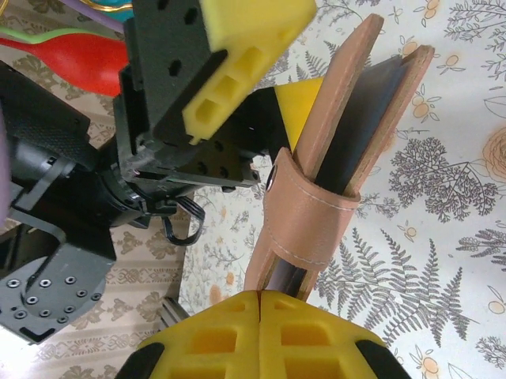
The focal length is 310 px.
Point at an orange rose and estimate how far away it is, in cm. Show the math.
Position in the image: (494, 150)
Edges: (494, 134), (494, 178)
Size in the image = 178 - 134 = 44 px
Physical size ≈ 3.1 cm
Distance from the camera = focal length · physical size / size in the image = 310 · 3.1 / 44 = 21.8 cm
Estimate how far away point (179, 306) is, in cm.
62.7
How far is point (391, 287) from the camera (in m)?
0.26
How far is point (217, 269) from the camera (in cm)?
50.8
